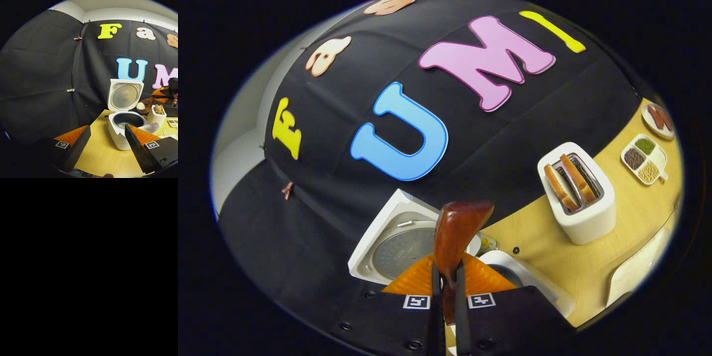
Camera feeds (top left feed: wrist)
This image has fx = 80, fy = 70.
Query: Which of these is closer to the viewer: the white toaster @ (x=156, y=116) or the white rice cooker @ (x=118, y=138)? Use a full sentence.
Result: Of the white toaster @ (x=156, y=116) and the white rice cooker @ (x=118, y=138), the lower depth value goes to the white rice cooker.
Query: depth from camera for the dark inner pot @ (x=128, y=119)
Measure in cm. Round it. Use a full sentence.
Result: Measured from the camera, the dark inner pot @ (x=128, y=119) is 48 cm away.
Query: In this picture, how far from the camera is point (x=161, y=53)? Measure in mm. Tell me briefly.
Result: The depth of point (x=161, y=53) is 476 mm.
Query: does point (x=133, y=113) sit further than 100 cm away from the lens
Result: Nope.
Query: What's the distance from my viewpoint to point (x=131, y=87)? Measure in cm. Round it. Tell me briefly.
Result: Along the camera's viewing axis, point (x=131, y=87) is 43 cm out.
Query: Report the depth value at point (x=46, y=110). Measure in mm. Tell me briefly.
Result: Point (x=46, y=110) sits 648 mm from the camera.
